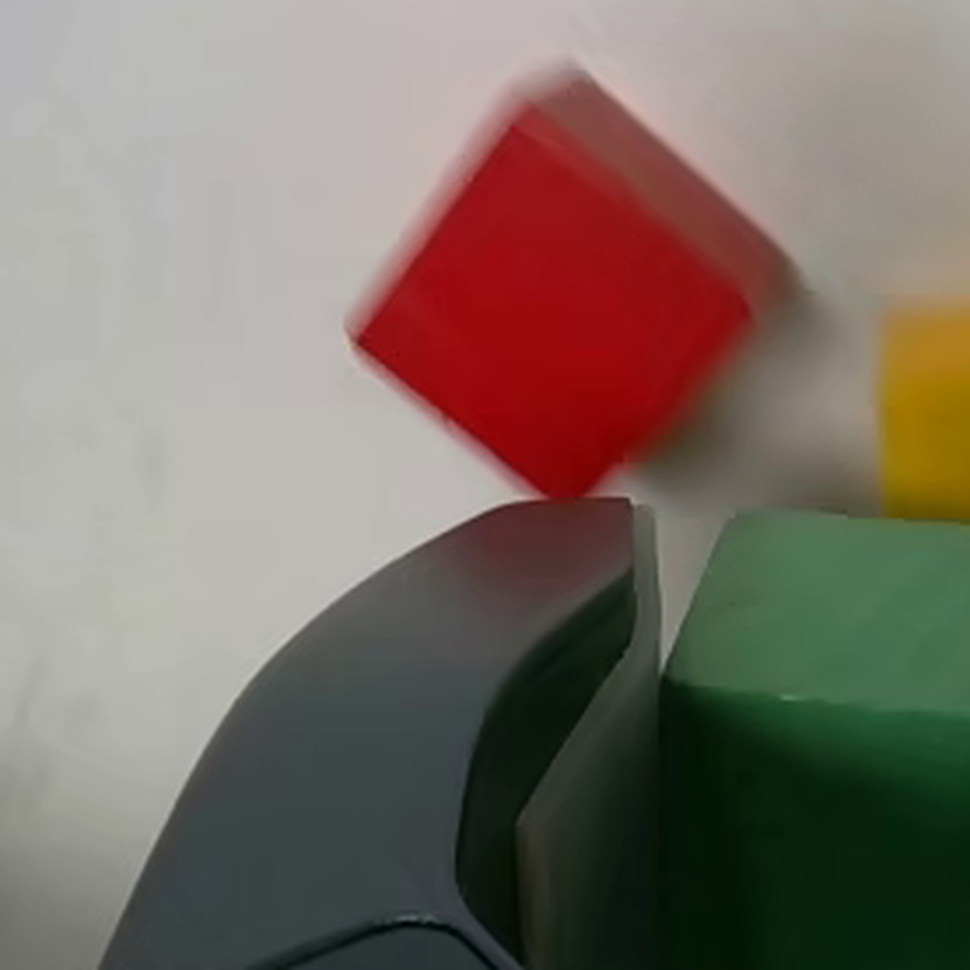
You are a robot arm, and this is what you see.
the red block at column 579, row 281 broader than 4 inches
1. Yes
2. No
2
